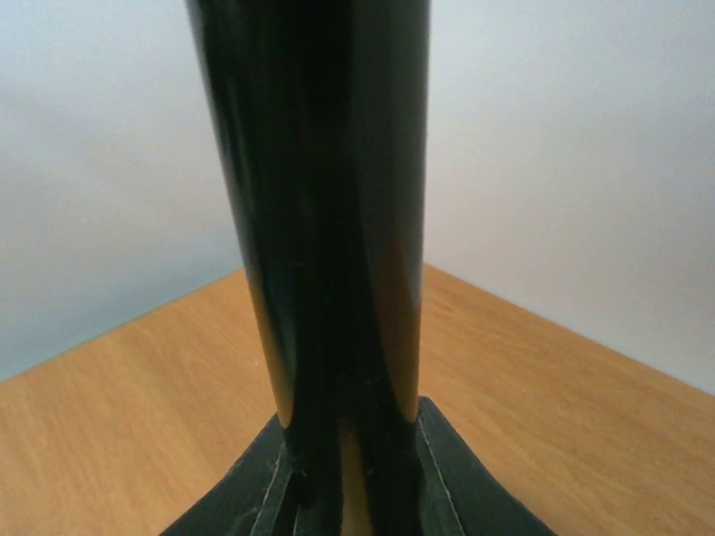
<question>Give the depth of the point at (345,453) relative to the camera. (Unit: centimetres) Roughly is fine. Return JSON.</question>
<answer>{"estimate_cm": 7}</answer>
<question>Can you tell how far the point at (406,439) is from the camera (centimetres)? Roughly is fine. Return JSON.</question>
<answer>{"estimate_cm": 7}</answer>
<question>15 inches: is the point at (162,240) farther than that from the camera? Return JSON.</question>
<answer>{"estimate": true}</answer>
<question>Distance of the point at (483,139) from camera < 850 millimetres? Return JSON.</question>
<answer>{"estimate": true}</answer>
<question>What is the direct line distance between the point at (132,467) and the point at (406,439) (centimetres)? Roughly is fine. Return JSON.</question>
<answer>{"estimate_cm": 45}</answer>
